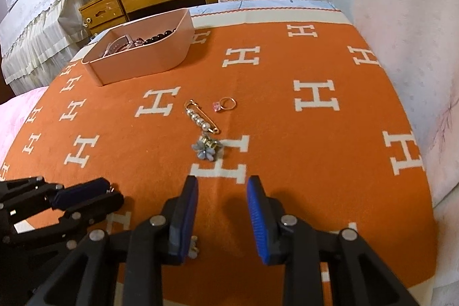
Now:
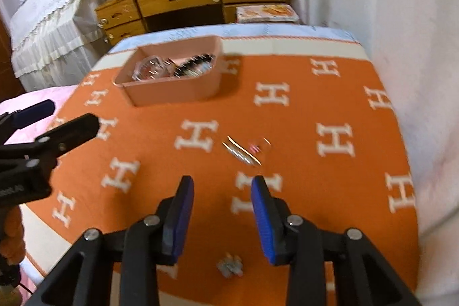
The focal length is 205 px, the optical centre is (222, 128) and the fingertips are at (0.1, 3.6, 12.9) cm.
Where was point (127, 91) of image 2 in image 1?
[94, 70]
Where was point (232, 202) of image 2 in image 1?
[189, 168]
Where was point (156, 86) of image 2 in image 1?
[119, 57]
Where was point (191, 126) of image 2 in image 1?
[154, 94]
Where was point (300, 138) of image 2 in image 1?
[272, 94]
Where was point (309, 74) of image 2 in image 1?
[283, 37]
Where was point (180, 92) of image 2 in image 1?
[143, 62]
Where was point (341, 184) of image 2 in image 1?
[325, 140]
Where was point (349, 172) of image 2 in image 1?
[333, 127]
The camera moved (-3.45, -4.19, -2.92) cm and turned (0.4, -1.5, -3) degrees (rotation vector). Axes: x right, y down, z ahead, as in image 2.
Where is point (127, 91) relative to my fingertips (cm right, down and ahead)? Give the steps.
In image 1: (94, 70)
Lens distortion: too large to triangulate
Estimated depth ≈ 29.8 cm
Right of the camera ≈ -15.1 cm
Down from the camera ≈ -5.8 cm
Offset = (right, down, depth) - fingertips = (-15.1, -5.8, 29.8) - (0.1, 3.6, 12.9) = (-15.2, -9.4, 16.9) cm
Would closing now pinch that exact spot? no
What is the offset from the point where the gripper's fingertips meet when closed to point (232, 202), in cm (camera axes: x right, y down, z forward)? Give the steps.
In image 1: (189, 168)
Lens distortion: small
With the camera's turn undone = (189, 168) rotated by (-0.4, 1.5, 3) degrees = (192, 168)
Parallax in x = 192 - 232 = -40 px
Pixels from centre = 192 - 222 = -30 px
Depth = (focal length × move right - pixels from centre × move ahead) / parallax = (205 × (-3.45) - (-30) × (-2.92)) / (-40) = (-707.25 - 87.6) / (-40) = -794.85 / (-40) = 19.9 cm
Right of the camera ≈ 1.0 cm
Down from the camera ≈ 7.5 cm
Offset = (right, down, depth) - fingertips = (1.0, 7.5, 19.9) - (0.1, 3.6, 12.9) = (0.9, 3.9, 7.0) cm
Would closing now pinch that exact spot? no
